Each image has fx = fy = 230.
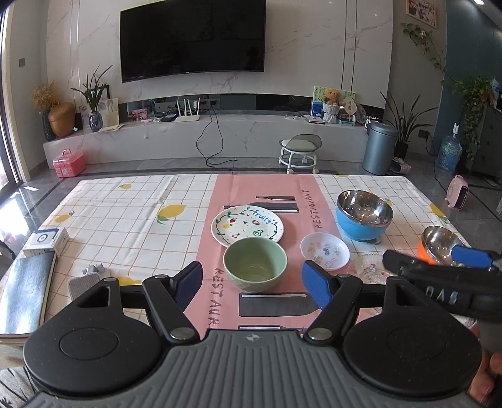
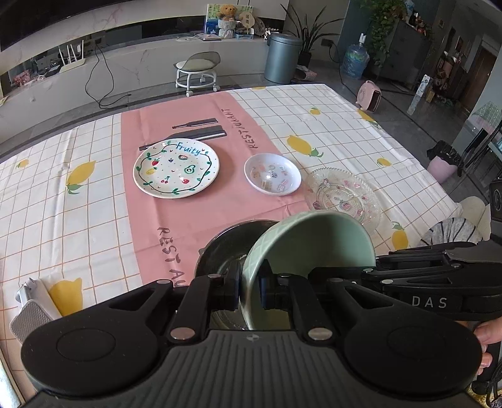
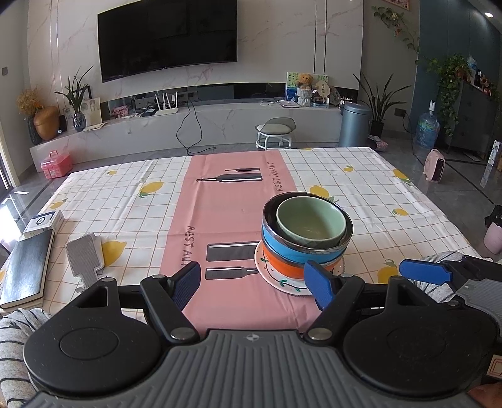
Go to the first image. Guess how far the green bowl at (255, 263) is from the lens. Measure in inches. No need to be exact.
~16 in

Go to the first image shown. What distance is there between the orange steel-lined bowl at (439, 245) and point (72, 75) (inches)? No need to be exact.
~110 in

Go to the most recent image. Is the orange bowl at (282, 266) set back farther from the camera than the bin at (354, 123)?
no

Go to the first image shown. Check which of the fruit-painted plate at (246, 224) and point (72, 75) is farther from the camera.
point (72, 75)

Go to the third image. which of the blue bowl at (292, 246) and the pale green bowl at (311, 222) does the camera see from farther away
the pale green bowl

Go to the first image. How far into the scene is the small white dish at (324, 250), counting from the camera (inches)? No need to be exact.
~17 in

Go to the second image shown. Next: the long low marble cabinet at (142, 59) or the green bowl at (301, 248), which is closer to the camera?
the green bowl

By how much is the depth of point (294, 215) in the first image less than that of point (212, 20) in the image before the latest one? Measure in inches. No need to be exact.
33 in

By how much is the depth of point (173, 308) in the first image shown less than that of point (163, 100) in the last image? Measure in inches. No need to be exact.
68 in

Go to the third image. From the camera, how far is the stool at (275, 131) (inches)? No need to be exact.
~62 in

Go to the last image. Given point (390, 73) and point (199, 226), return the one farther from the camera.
point (390, 73)

